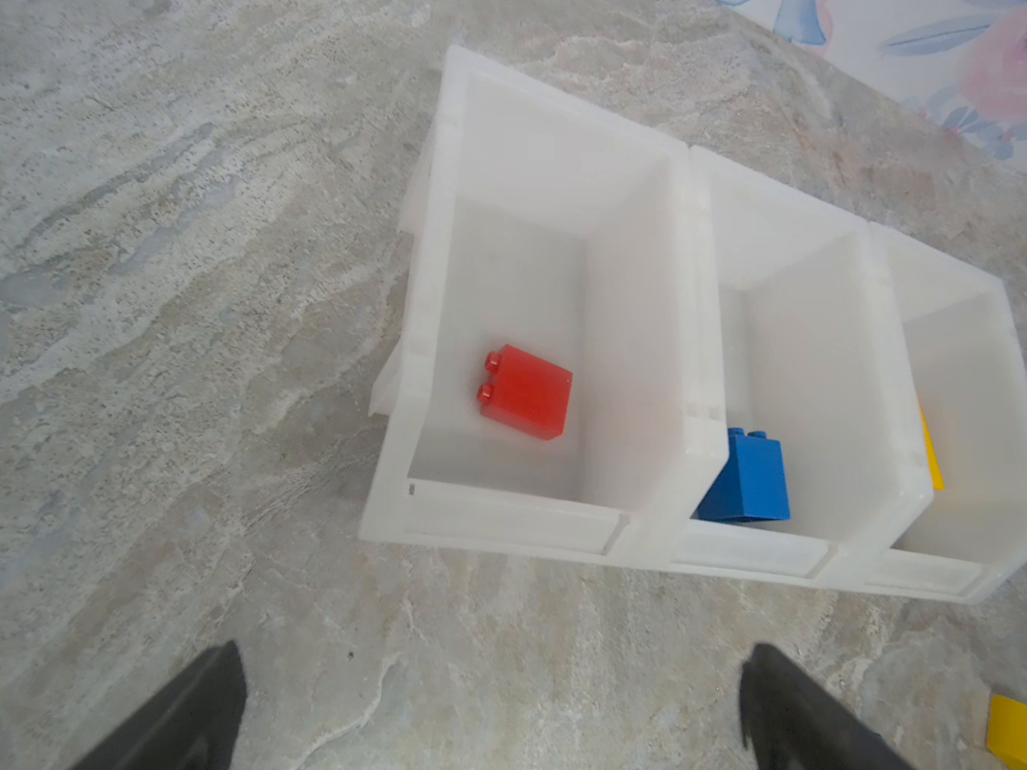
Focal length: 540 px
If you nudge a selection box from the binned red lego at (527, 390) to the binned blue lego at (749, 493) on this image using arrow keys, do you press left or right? right
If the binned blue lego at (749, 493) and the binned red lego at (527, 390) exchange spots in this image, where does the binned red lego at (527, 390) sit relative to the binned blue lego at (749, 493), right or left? right
